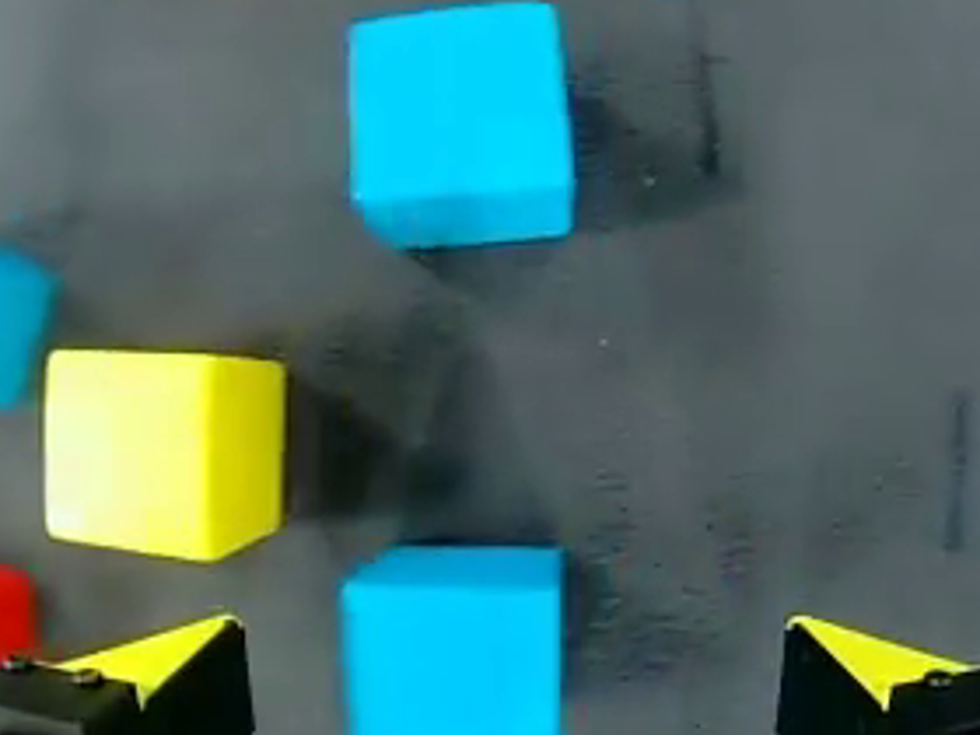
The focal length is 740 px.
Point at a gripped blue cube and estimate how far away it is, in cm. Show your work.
Position in the image: (460, 117)
Edge pixels: (350, 135), (570, 116)
Size in pixels = sqrt((570 - 350)^2 + (135 - 116)^2) = 221 px
Physical size ≈ 3.1 cm
Depth = focal length * physical size / size in pixels = 740 * 3.1 / 221 = 10.4 cm
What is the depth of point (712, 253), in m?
0.126
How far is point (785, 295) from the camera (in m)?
0.125
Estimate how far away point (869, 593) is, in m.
0.123
